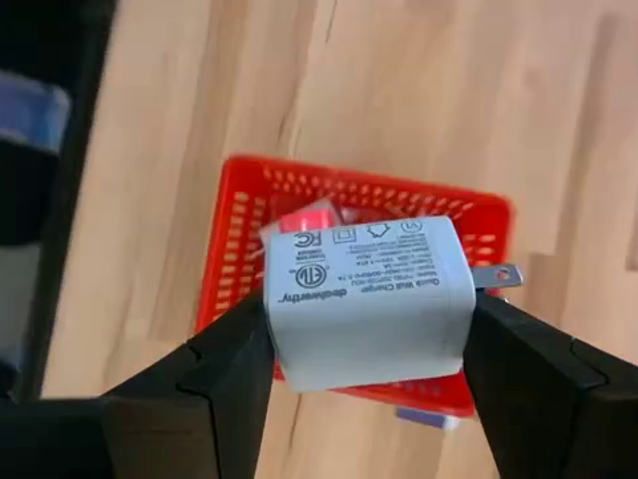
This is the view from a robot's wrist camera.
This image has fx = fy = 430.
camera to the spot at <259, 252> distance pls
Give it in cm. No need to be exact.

Approximately 28 cm

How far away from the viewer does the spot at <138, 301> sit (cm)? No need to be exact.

Approximately 31 cm

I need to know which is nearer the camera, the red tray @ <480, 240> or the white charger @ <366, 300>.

The white charger

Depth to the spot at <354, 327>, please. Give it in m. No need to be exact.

Approximately 0.09 m

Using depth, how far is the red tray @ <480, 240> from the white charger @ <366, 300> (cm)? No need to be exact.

Approximately 17 cm

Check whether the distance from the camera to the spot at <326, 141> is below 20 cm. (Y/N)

N

